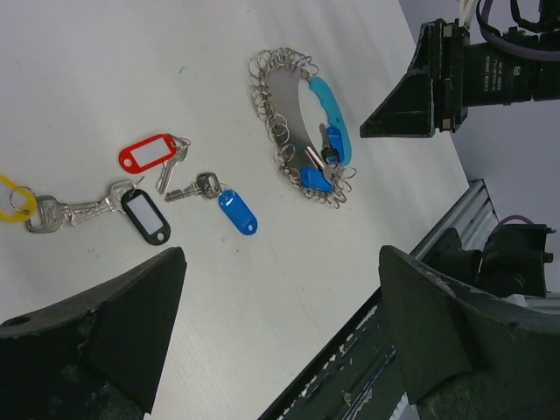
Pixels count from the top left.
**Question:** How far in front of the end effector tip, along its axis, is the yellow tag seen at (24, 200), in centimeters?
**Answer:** 6.2 centimeters

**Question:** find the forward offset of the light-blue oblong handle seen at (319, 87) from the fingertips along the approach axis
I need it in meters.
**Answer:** 0.306 meters

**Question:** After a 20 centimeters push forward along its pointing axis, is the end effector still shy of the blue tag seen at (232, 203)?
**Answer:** Nope

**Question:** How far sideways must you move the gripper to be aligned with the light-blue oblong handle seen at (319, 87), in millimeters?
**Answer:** Right 48 millimeters

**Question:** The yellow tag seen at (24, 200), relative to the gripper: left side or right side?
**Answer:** Left

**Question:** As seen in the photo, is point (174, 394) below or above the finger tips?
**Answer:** Below

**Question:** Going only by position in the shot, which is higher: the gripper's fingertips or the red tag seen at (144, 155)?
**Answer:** The red tag seen at (144, 155)

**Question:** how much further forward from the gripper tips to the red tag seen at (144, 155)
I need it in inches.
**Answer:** 4.9 inches

